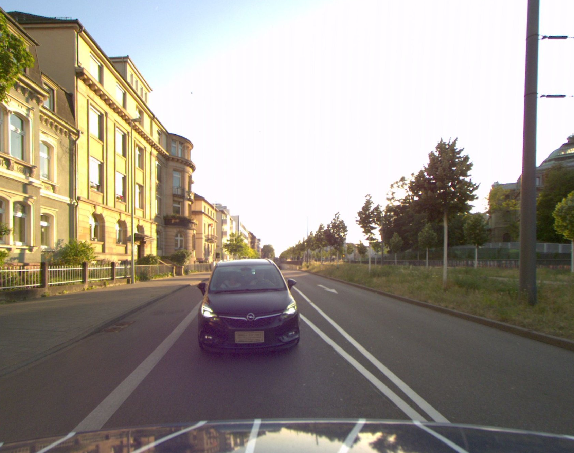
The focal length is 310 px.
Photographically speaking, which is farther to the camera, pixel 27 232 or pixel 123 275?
pixel 123 275

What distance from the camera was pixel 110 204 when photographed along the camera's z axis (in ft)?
75.0

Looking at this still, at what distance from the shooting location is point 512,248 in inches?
1969

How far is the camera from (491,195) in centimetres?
6479

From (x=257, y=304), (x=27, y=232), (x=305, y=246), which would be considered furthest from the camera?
(x=305, y=246)

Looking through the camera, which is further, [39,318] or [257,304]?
[39,318]

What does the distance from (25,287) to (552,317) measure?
656 inches

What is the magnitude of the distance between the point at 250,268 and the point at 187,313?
4318 mm

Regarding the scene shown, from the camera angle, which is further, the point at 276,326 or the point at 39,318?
the point at 39,318

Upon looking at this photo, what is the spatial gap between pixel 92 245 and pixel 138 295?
7050 mm

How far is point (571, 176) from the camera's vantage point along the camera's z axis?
53.4 metres

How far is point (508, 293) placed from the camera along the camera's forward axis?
1067cm

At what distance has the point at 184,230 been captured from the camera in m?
36.1

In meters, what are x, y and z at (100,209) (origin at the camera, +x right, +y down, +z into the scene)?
(-13.47, -1.19, 21.30)

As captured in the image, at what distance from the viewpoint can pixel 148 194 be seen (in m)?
30.3

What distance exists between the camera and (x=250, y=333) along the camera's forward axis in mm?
4822

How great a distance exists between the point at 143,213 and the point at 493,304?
28191 millimetres

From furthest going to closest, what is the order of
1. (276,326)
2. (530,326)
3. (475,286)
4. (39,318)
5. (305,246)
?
(305,246)
(475,286)
(39,318)
(530,326)
(276,326)

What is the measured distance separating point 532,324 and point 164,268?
25.3 metres

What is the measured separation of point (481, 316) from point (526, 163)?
15.0ft

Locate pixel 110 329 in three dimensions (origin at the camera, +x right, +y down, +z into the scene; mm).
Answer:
(-4632, 2668, 7387)

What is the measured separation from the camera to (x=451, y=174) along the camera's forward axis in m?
12.7

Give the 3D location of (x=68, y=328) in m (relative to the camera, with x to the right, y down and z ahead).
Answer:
(-5.39, 2.49, 6.84)
